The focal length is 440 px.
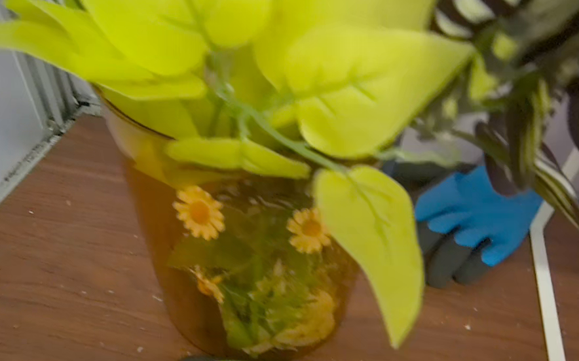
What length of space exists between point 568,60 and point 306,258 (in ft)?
0.50

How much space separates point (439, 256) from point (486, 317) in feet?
0.19

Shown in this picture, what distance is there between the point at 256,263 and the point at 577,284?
0.29 metres

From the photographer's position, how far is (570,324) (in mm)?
325

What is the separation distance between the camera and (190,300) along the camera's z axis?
10.16 inches

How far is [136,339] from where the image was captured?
0.29 meters

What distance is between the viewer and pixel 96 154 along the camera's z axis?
0.44 m

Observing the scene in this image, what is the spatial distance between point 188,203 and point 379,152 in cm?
10.8

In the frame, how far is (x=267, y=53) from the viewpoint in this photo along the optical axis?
13.2 cm

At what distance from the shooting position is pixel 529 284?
35.3 centimetres

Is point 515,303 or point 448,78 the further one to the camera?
point 515,303

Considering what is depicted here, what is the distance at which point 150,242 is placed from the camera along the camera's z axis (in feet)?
0.81

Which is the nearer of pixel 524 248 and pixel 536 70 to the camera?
pixel 536 70

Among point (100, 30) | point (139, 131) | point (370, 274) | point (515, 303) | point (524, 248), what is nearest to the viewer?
point (370, 274)

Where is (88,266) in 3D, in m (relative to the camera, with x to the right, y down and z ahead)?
(-0.154, 0.065, 0.339)

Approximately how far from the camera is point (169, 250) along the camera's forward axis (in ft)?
0.78

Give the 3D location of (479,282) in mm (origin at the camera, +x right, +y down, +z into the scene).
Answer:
(157, 81, 351)
